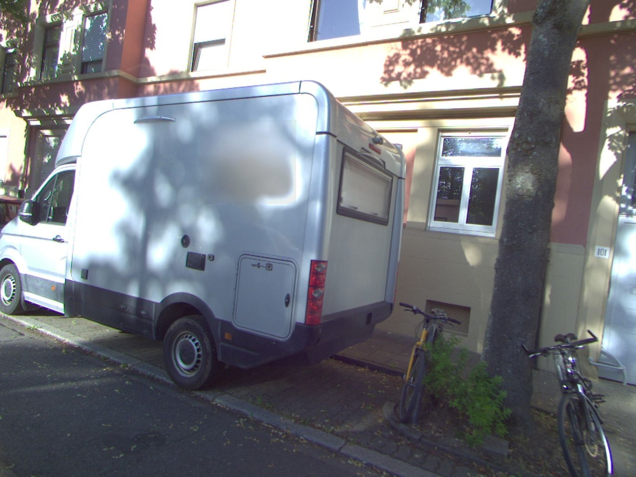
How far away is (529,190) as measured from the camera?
3455 mm

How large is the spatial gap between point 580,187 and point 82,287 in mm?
6834

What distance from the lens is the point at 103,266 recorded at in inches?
178

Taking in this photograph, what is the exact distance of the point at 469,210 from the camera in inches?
262

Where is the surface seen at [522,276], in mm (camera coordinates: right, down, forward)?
(1844, 328, 3485)

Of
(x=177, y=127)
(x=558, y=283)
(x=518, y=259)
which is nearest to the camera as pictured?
(x=518, y=259)

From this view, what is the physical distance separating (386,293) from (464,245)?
94.1 inches

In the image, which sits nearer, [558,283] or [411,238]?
[558,283]

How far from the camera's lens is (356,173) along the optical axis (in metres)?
3.73

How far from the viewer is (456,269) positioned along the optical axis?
6.48 metres

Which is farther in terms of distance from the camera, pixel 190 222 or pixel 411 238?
pixel 411 238

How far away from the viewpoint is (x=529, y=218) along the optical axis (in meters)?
3.47

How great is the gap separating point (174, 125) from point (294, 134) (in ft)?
4.79

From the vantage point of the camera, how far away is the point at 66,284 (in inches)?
189

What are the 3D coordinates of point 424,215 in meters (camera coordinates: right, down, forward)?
(1.88, -0.39, 6.88)

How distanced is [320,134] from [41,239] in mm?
4241

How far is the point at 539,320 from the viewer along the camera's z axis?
3.50 m

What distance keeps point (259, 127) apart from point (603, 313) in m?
5.49

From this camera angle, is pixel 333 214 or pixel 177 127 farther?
pixel 177 127

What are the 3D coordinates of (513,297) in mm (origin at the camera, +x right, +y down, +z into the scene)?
(1780, 521, 3511)

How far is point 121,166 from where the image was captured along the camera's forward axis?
440 cm

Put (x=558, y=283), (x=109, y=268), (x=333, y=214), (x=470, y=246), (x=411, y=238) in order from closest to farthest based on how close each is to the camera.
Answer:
(x=333, y=214) < (x=109, y=268) < (x=558, y=283) < (x=470, y=246) < (x=411, y=238)

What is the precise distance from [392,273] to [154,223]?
2.76 meters
